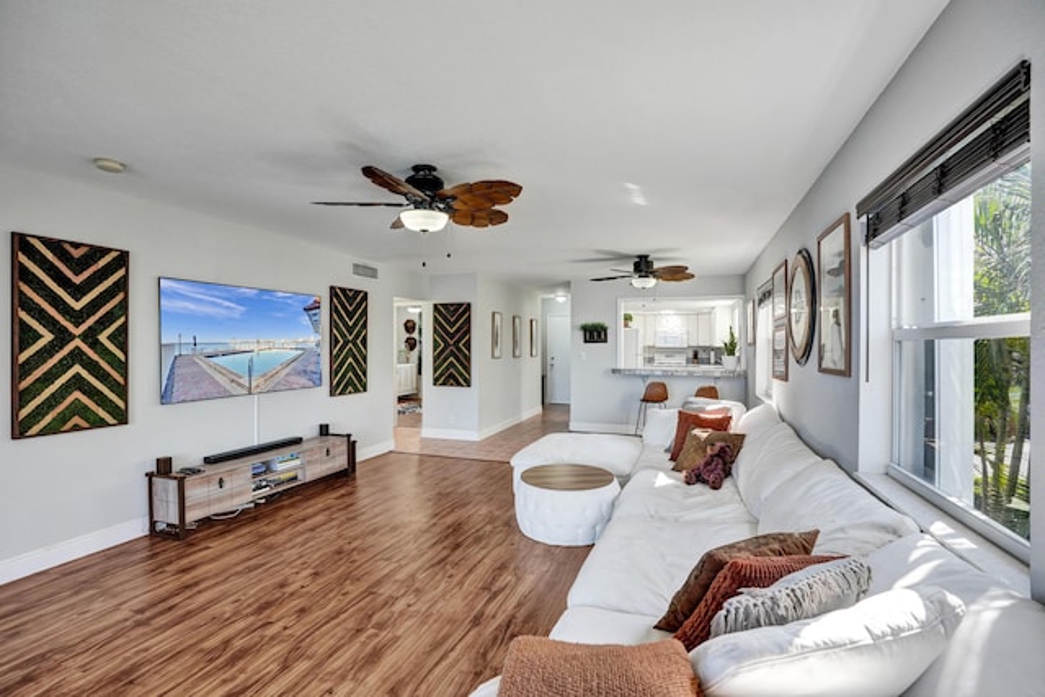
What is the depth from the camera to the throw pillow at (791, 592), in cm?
109.6
